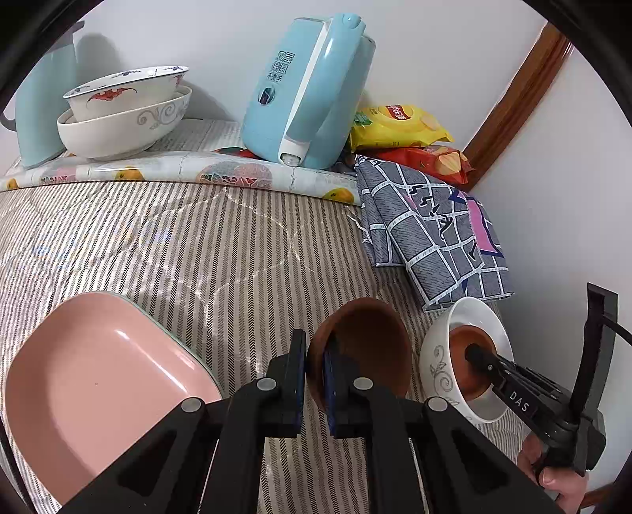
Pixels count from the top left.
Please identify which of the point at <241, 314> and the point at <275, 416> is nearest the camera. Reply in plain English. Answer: The closer one is the point at <275, 416>.
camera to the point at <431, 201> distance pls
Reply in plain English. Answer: The point at <431, 201> sits about 0.278 m away.
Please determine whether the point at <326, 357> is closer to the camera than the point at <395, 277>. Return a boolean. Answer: True
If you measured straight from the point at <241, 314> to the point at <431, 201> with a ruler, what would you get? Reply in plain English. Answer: My estimate is 0.263 m.
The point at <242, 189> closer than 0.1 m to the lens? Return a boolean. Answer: False
